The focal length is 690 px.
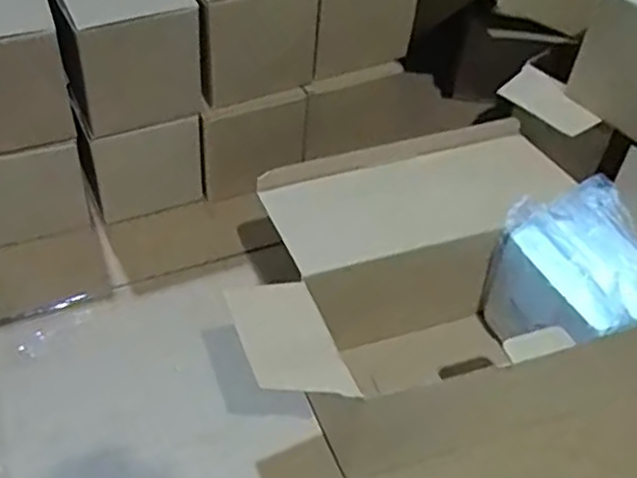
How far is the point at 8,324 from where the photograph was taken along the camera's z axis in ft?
1.661

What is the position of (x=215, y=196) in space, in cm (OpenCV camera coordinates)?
(-9.4, -3.8, 62.3)

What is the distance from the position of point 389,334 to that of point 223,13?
269mm

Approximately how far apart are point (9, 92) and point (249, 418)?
11.94 inches

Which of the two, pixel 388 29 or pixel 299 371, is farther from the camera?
pixel 388 29

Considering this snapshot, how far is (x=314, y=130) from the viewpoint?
24.35 inches

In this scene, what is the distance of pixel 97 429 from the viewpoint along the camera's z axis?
1.526ft

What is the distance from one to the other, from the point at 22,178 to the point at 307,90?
0.247 meters

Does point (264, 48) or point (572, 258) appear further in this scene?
point (264, 48)

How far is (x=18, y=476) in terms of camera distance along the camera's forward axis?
436mm

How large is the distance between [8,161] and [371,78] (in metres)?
0.313

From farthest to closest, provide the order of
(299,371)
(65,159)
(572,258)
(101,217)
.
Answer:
(101,217), (65,159), (572,258), (299,371)

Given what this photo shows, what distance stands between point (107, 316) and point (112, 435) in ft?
0.328

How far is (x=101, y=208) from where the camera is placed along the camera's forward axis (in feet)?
1.893

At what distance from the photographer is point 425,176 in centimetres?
52.2

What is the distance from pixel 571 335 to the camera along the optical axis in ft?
1.420

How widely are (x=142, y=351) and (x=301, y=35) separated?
28.1 cm

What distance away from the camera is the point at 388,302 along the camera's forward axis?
20.03 inches

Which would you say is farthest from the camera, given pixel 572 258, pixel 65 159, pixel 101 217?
pixel 101 217

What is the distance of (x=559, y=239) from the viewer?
47.3cm

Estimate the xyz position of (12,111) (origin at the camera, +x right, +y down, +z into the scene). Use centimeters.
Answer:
(-24.7, -10.3, 52.6)

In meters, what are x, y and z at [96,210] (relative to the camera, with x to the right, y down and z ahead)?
(-0.191, -0.024, 0.576)
